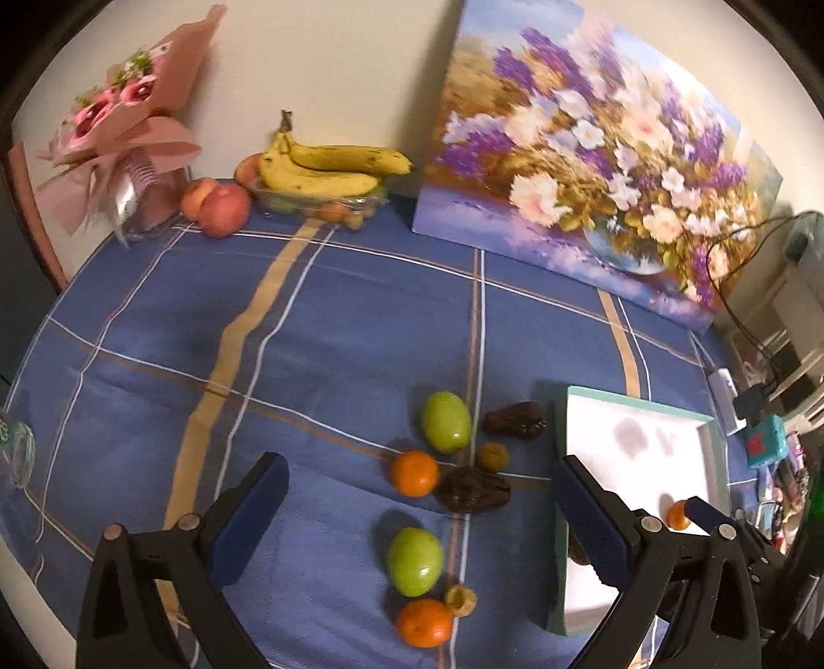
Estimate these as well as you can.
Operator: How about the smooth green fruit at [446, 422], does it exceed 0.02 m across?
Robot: yes
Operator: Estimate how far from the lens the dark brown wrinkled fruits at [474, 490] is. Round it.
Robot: 0.21 m
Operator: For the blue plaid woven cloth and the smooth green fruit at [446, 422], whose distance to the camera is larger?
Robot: the blue plaid woven cloth
